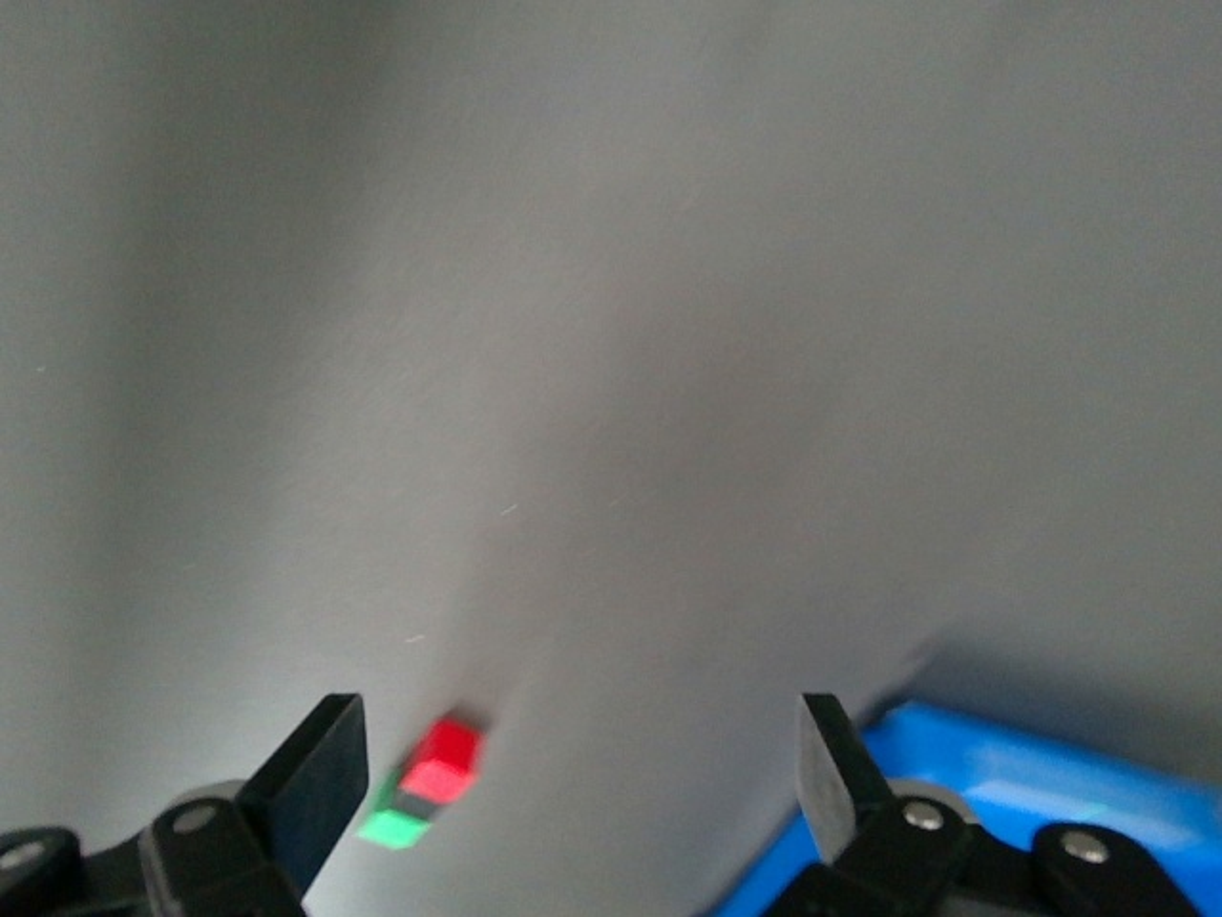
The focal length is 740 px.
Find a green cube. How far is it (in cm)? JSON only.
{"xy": [388, 830], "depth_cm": 54.5}
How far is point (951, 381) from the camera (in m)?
0.384
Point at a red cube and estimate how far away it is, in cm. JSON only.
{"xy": [440, 772], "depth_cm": 50.1}
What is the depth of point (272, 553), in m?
0.441
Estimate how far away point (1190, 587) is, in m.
0.459
